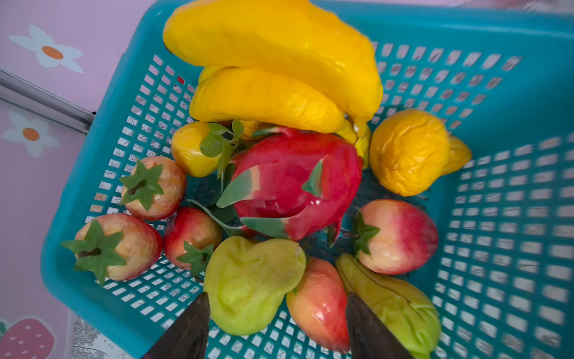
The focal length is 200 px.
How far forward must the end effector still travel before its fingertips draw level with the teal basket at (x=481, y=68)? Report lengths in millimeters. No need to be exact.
90 mm
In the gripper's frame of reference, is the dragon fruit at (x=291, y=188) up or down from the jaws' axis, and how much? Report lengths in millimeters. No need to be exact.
26 mm up
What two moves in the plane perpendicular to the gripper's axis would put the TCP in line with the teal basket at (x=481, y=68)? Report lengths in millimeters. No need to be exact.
137 mm right; 95 mm up
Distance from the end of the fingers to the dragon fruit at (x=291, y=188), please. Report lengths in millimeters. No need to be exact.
67 mm
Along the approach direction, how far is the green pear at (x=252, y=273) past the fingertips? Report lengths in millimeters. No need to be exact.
41 mm
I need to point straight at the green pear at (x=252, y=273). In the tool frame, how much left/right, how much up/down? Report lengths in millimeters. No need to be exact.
18 mm left; 27 mm down
